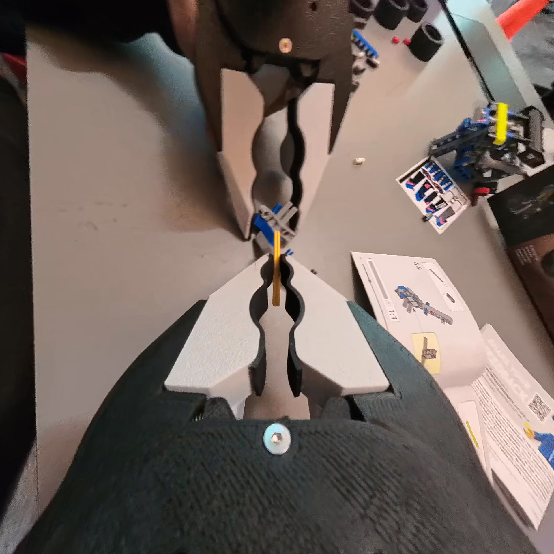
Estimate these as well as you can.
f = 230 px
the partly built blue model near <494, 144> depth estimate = 256 mm
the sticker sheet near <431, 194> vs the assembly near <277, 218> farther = the sticker sheet
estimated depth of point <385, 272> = 214 mm
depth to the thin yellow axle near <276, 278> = 137 mm
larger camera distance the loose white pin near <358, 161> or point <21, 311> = the loose white pin near <358, 161>
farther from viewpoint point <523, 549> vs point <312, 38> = point <312, 38>
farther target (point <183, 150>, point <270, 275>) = point <183, 150>
